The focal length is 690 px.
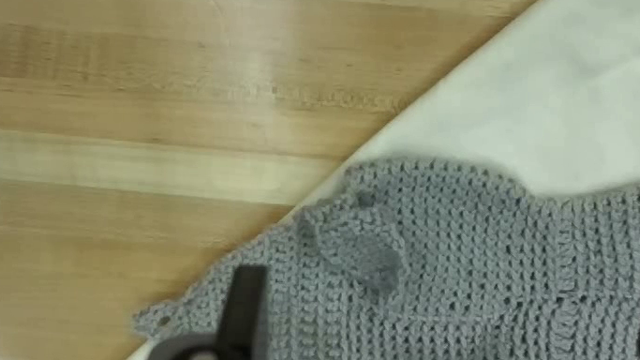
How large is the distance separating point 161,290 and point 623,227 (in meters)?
0.24

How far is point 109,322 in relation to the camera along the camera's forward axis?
1.244ft

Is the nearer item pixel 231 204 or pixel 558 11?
pixel 558 11

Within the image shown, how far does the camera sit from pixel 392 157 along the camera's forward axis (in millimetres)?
342

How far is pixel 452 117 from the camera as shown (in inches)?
13.36

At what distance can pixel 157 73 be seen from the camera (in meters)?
0.34

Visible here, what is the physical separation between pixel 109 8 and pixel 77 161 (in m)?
0.08

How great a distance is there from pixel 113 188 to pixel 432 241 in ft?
0.55

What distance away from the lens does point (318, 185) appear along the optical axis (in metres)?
0.35

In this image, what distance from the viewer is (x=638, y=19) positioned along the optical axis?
0.32 m

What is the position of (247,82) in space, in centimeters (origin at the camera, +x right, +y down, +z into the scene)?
(-3.5, -4.8, 34.4)

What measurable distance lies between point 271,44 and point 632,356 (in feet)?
0.80

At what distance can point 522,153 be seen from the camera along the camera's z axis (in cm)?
34.4

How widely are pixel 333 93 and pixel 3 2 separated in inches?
6.43

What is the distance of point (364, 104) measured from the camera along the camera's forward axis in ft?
1.13

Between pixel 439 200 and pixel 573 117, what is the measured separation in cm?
7.8

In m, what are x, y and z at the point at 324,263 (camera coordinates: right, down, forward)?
(0.002, 0.042, 0.345)

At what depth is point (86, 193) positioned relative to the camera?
0.36 metres

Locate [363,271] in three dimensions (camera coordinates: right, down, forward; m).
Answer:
(0.022, 0.046, 0.342)
